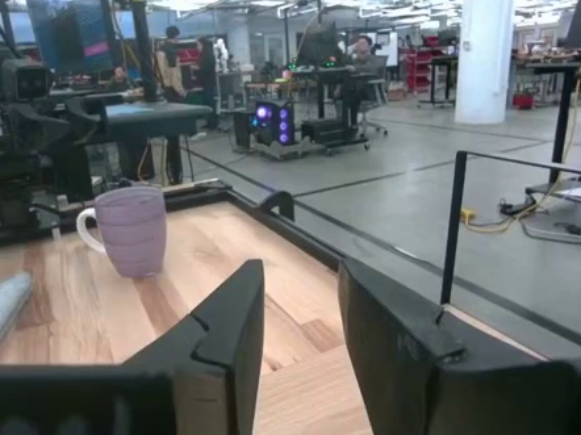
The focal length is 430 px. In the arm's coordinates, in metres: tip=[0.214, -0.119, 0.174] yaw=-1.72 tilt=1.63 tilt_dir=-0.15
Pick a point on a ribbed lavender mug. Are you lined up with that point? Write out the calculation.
Ribbed lavender mug: pixel (129, 212)
Going straight down, the gripper lands: below the picture
Offset right in the picture ≈ -0.168 m
Offset up in the picture ≈ 0.385 m
Picture right, in the arm's axes = (cos(yaw), sin(yaw)) = (cos(-1.72), sin(-1.72)) = (-0.149, -0.989)
Picture up, in the arm's axes = (-sin(yaw), cos(yaw)) = (0.989, -0.149)
Move = offset right × picture right + offset up × picture up = -0.168 × (-0.149, -0.989) + 0.385 × (0.989, -0.149) = (0.406, 0.109) m
New position = tip + move = (0.214, -0.119) + (0.406, 0.109) = (0.620, -0.010) m
Distance to move = √(0.406² + 0.109²) = 0.420 m
Lined up (within 0.02 m)? 0.420 ≥ 0.02, so no
